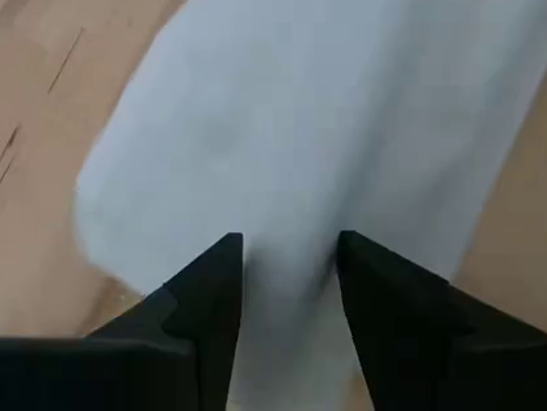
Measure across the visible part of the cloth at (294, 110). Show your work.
True size ≈ 13.6 cm
Edges: (154, 40), (483, 204)
Apparent size = sqrt((483 - 154)^2 + (204 - 40)^2) = 368 px
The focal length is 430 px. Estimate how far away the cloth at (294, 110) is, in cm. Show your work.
Distance = focal length * true size / apparent size = 430 * 13.6 / 368 = 15.9 cm
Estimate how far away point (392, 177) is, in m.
0.136
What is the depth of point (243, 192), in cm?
15.3
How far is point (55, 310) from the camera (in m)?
0.162
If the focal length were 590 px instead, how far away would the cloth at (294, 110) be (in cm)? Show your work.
Distance = focal length * true size / apparent size = 590 * 13.6 / 368 = 21.8 cm
